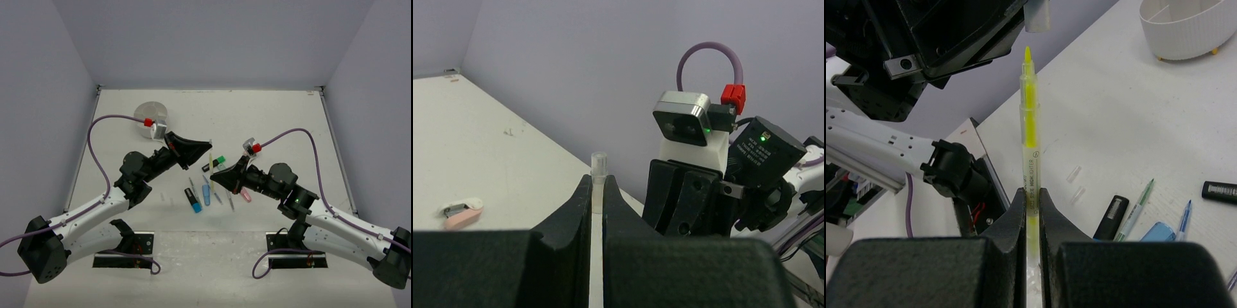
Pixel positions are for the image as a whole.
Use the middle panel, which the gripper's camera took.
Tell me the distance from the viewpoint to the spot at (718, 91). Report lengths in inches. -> Approx. 26.2 inches.
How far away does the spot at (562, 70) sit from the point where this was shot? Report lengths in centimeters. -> Approx. 76.2 centimeters.
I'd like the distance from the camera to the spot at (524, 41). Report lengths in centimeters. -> Approx. 76.5 centimeters.
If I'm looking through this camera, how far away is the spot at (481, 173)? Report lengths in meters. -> Approx. 0.557 meters.
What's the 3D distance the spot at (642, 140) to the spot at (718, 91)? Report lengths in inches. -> Approx. 8.9 inches.
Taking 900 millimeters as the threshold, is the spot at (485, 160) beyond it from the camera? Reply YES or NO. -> NO.
